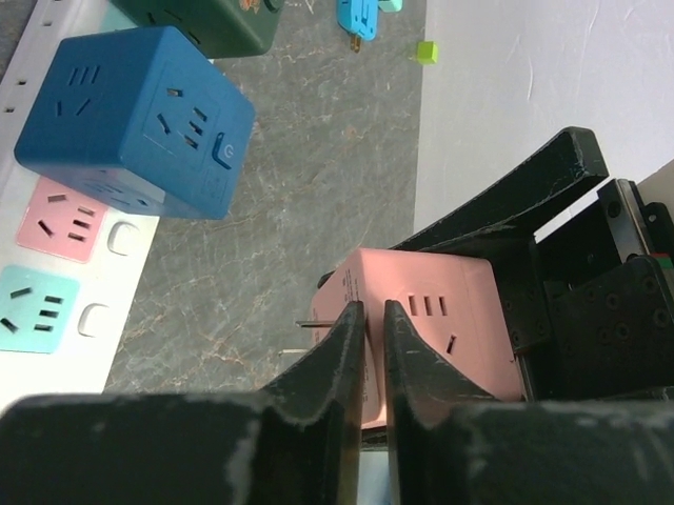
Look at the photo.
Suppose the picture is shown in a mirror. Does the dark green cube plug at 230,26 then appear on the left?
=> no
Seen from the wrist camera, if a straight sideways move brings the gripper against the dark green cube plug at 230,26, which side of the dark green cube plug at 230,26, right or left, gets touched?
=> right
